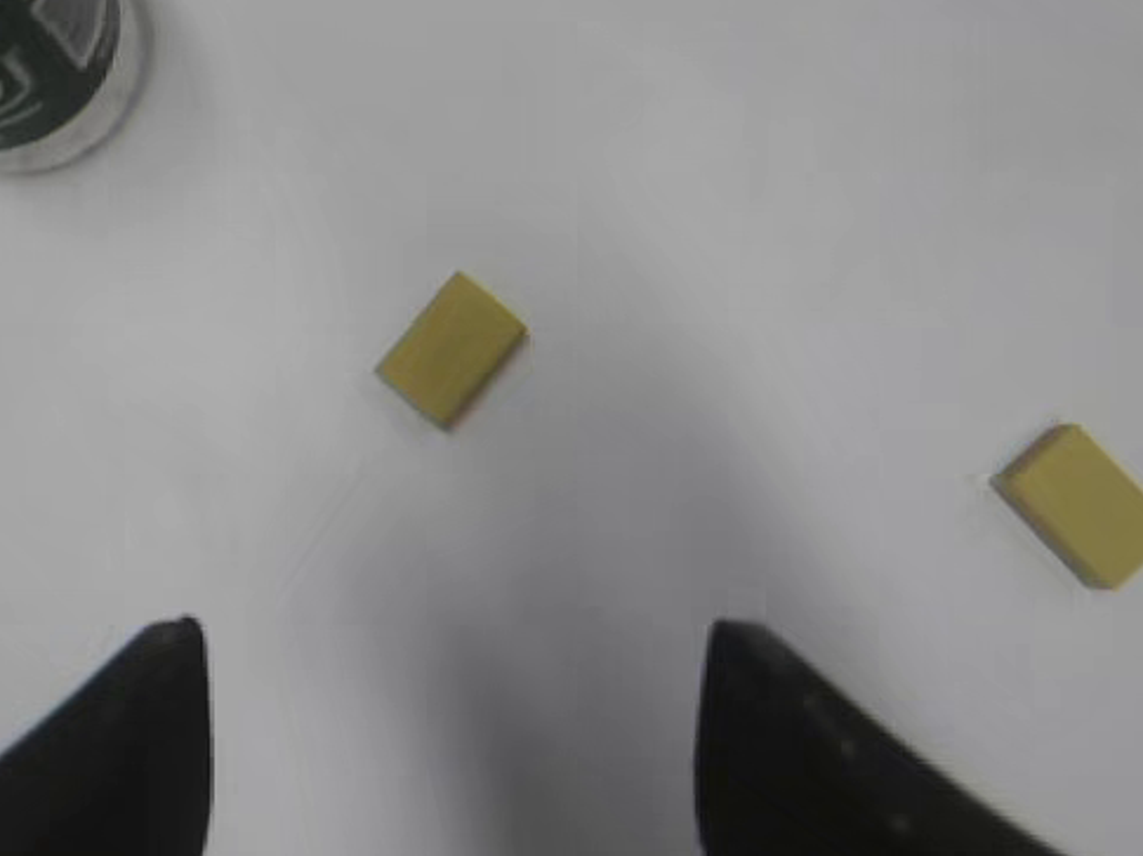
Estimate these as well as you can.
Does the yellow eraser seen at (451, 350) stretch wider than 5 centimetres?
No
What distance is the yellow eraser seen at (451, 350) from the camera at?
26.8 centimetres.
